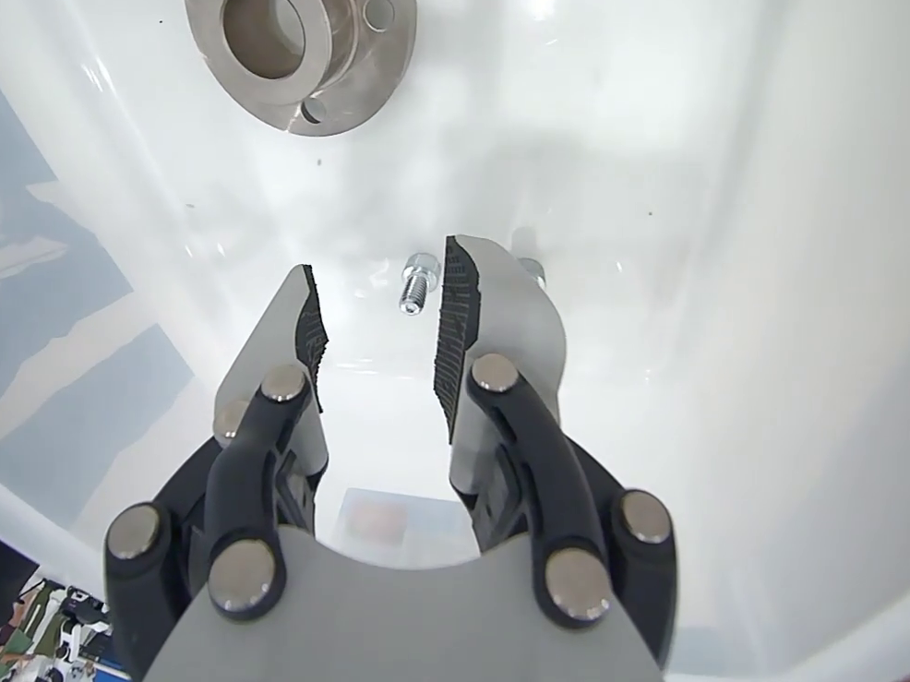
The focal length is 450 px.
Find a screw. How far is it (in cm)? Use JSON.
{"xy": [423, 270], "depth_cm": 15.0}
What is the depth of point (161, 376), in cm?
20.0
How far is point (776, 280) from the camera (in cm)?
12.9
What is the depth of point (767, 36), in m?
0.092
